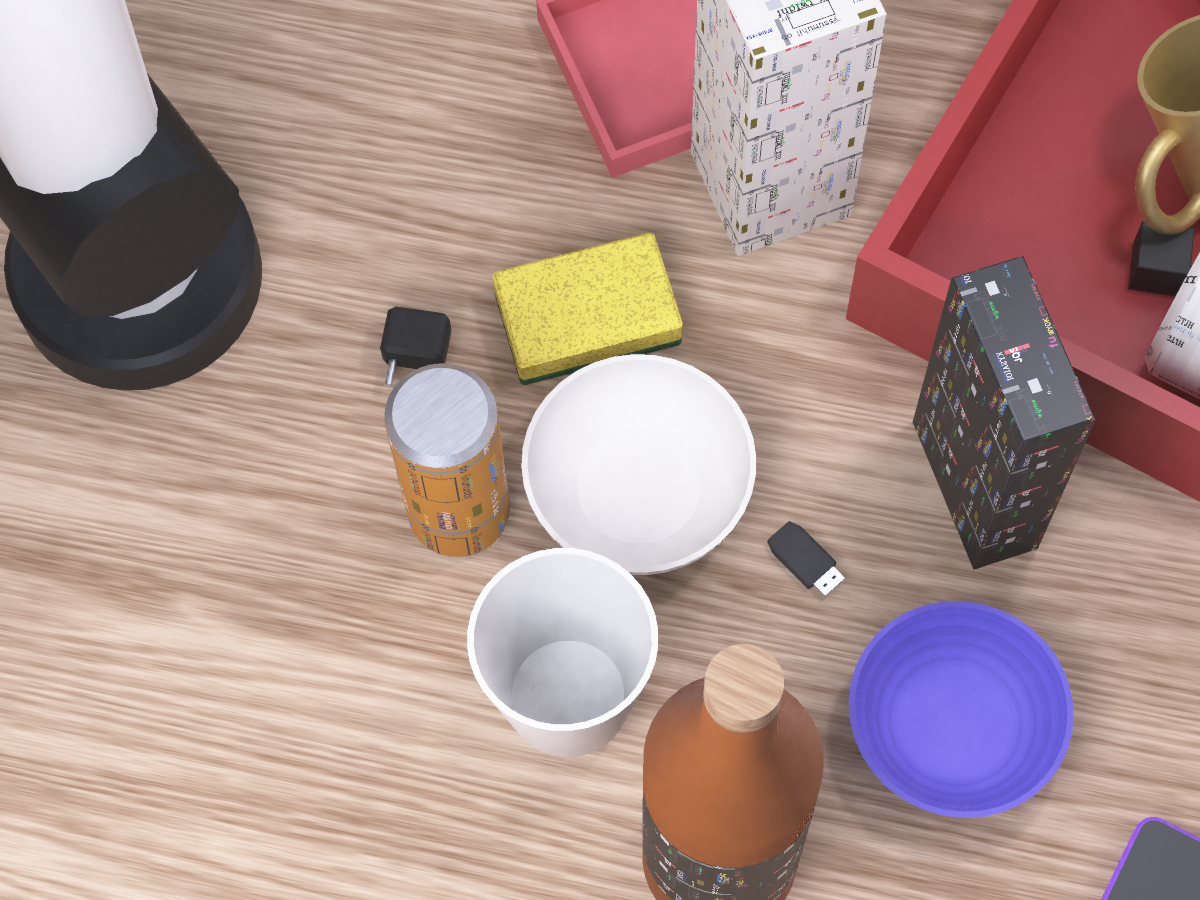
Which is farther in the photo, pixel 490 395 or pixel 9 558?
pixel 9 558

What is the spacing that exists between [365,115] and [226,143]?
7.8 cm

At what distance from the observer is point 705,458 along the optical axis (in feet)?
4.209

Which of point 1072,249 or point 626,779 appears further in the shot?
point 1072,249

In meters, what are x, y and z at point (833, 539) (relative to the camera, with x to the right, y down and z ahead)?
(0.120, 0.046, 1.273)

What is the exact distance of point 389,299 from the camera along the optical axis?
52.26 inches

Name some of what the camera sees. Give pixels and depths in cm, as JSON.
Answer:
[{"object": "box", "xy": [782, 111], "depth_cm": 120.0}, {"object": "bottle", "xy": [729, 783], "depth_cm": 99.5}]

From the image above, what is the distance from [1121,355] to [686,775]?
1.392 feet

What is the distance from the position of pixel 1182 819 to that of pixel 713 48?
1.455 ft

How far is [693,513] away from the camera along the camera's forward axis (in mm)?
1275

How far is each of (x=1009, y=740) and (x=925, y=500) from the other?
13.4 centimetres

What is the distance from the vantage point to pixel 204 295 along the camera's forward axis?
4.236 ft

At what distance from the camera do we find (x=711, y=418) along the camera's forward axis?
1.279m

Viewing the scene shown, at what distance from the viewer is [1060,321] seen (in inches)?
51.72

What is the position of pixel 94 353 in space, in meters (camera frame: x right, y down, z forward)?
(-0.261, -0.050, 1.280)

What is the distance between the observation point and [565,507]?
127.2cm

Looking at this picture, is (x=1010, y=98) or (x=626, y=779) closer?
(x=626, y=779)

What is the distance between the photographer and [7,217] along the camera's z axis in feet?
3.916
